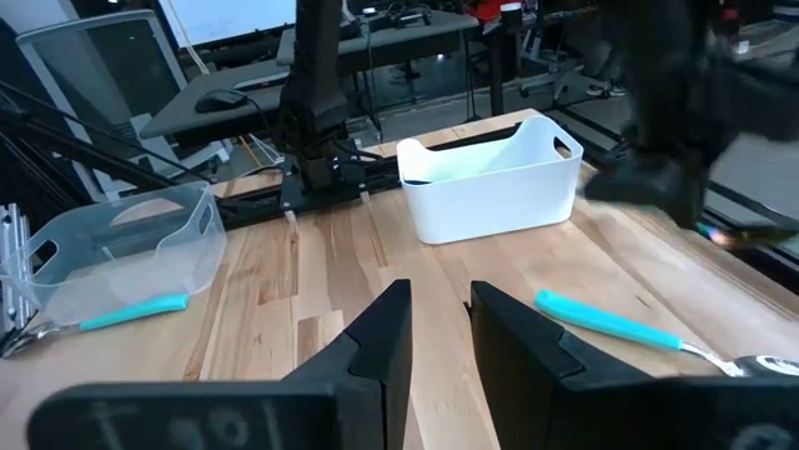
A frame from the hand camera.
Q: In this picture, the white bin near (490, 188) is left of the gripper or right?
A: right
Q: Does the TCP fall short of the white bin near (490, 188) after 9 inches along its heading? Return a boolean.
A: true
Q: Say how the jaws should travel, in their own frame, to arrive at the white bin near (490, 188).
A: right: 2.9 inches, down: 2.2 inches, forward: 12.2 inches
